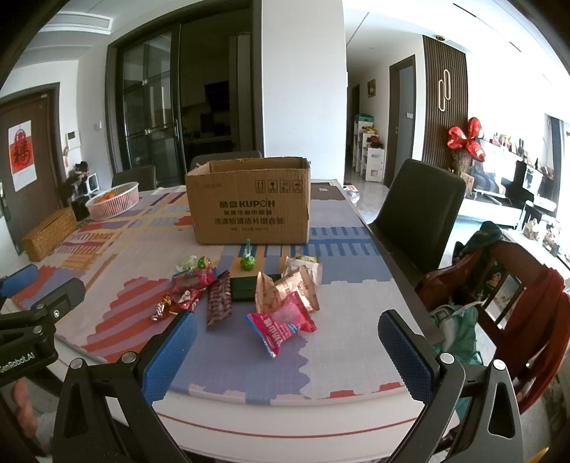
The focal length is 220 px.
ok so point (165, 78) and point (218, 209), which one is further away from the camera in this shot point (165, 78)
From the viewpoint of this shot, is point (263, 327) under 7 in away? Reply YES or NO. NO
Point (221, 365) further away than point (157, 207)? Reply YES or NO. NO
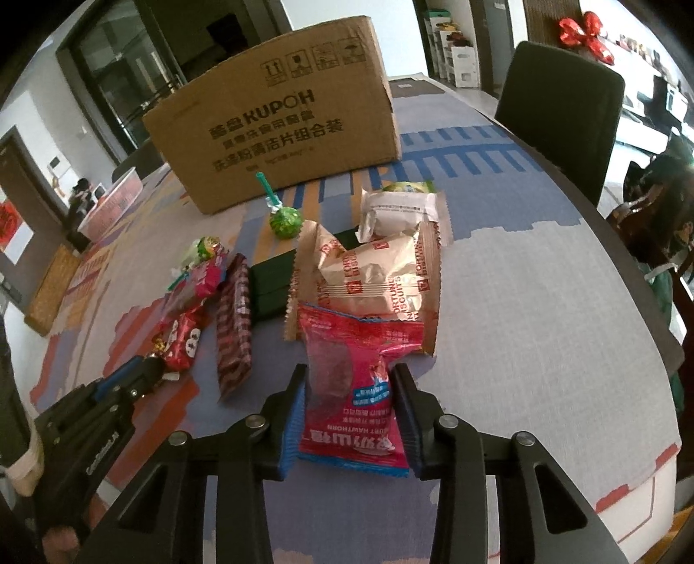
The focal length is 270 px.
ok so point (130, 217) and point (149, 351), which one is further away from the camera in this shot point (130, 217)
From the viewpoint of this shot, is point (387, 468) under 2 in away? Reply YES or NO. NO
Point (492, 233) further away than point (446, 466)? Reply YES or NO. YES
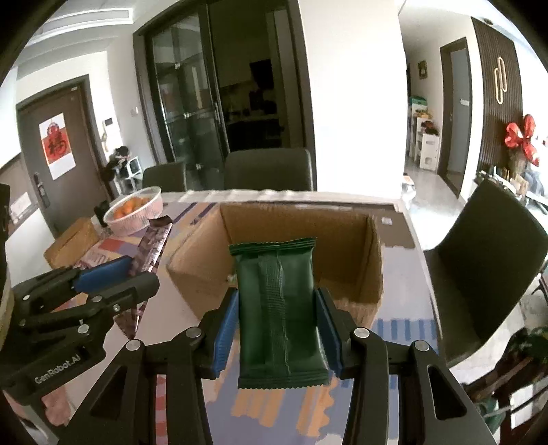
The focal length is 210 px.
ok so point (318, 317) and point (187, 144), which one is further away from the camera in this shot point (187, 144)
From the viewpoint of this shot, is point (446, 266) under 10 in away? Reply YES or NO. NO
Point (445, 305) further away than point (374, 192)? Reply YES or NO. NO
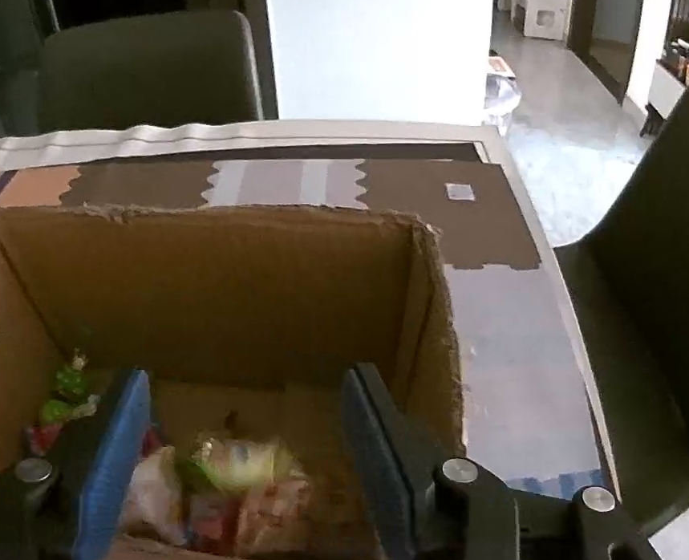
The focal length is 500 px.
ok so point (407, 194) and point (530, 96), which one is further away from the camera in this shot point (530, 96)
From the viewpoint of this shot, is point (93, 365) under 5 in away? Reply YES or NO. NO
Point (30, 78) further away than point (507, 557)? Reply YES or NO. YES
